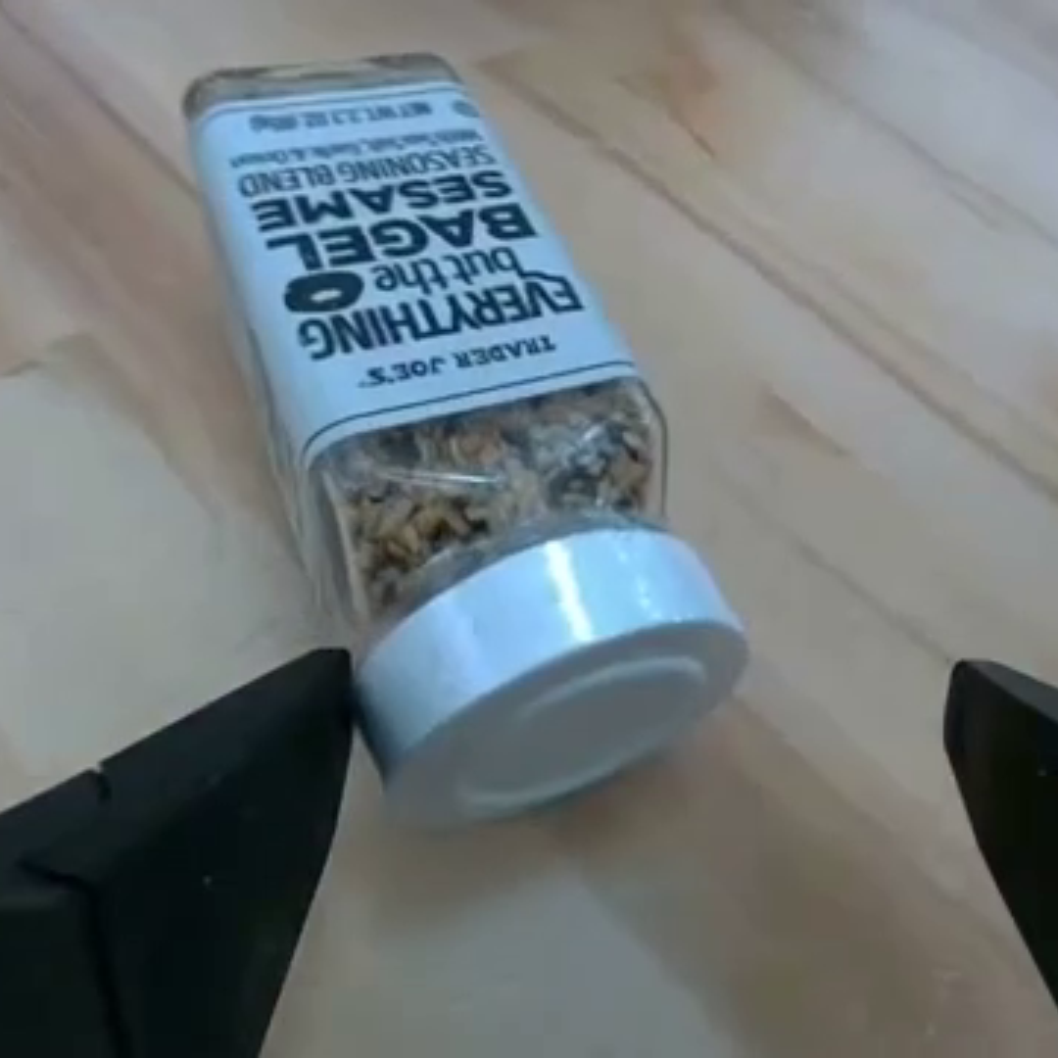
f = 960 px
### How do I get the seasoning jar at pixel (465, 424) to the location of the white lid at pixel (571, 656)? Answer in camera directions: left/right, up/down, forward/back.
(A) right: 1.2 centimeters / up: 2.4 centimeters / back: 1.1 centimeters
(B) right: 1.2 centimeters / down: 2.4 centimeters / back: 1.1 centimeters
(B) right: 1.2 centimeters / down: 2.4 centimeters / back: 1.1 centimeters

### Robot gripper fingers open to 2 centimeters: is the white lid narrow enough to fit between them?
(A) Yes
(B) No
(B) No

